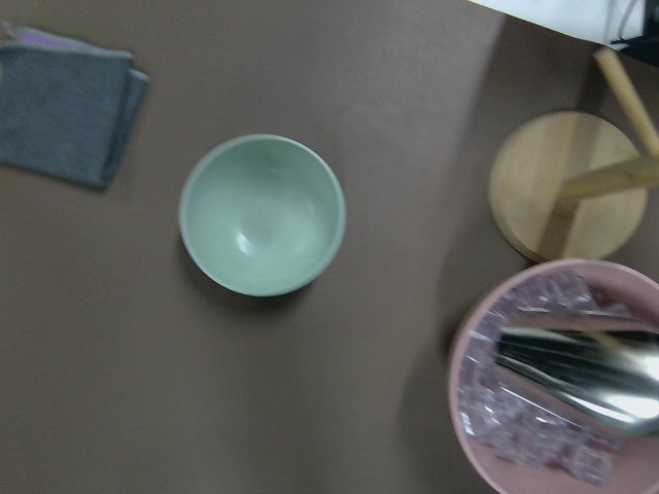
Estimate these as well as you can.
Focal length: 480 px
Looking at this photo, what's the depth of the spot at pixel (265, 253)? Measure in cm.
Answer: 43.5 cm.
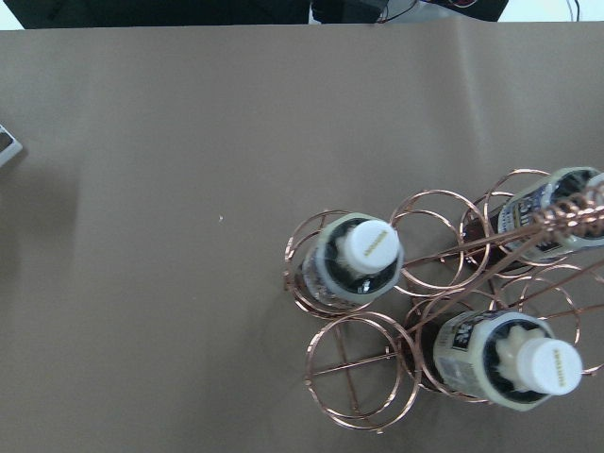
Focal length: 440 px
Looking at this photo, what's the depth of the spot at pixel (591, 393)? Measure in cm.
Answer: 45.4 cm.
